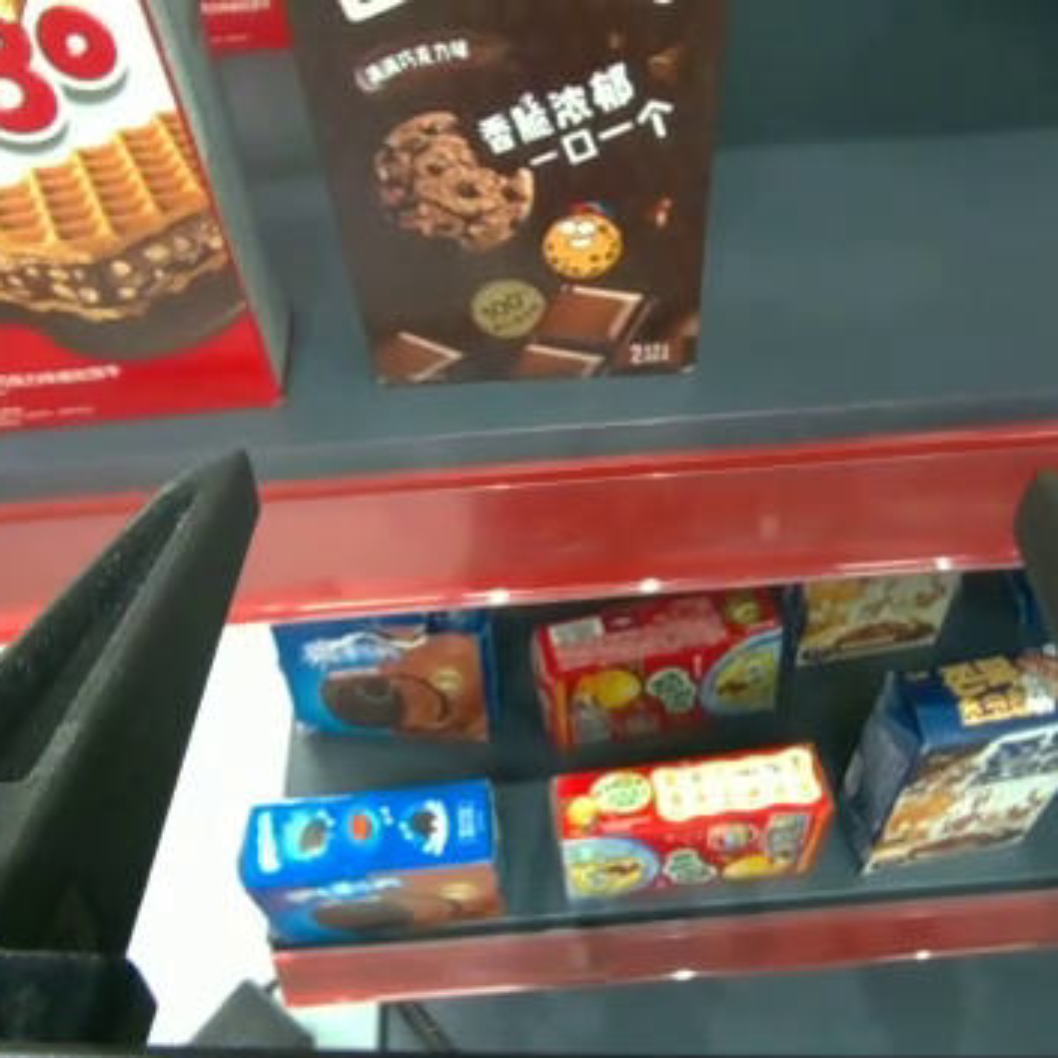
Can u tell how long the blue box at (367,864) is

0.124 meters.

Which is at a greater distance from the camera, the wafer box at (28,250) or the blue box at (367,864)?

The blue box.

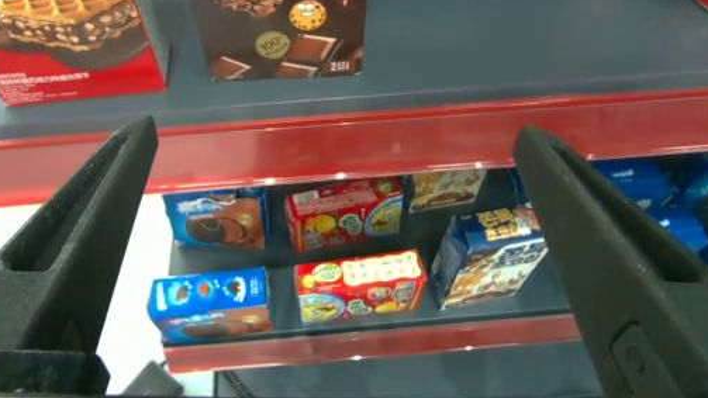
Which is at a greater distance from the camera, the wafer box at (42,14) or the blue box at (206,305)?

The blue box.

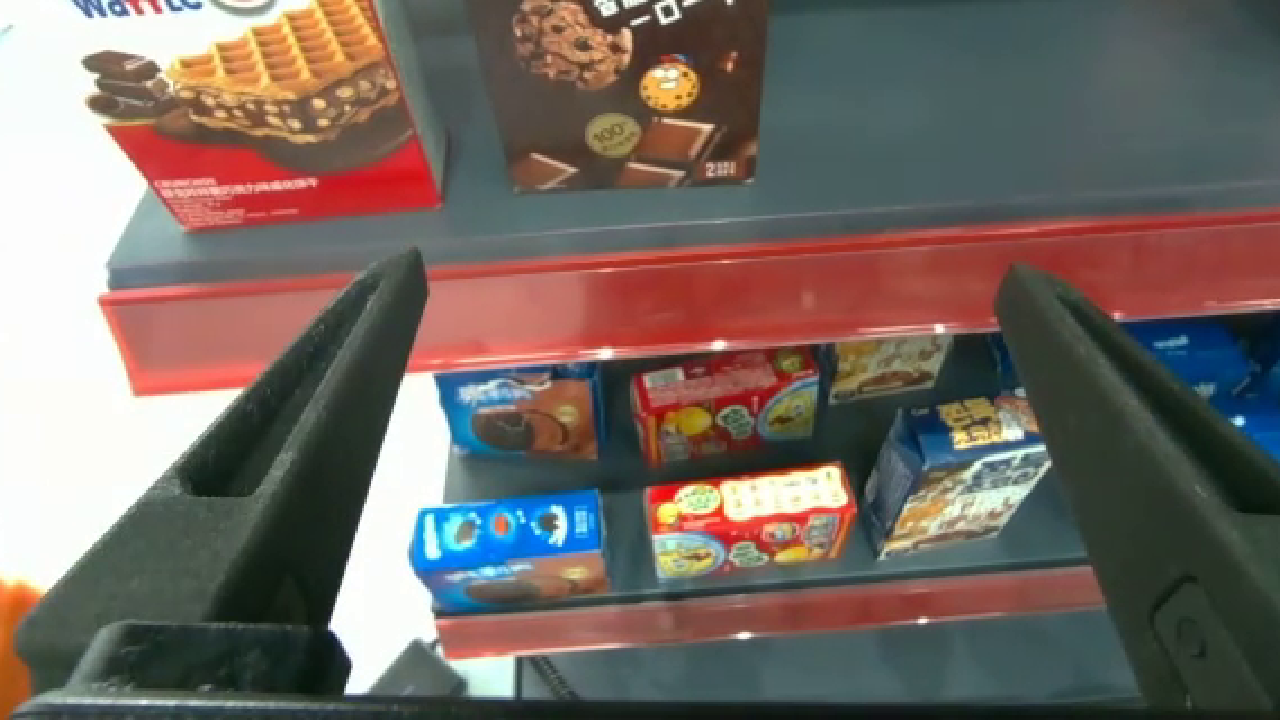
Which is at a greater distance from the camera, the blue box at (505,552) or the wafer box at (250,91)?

The blue box.

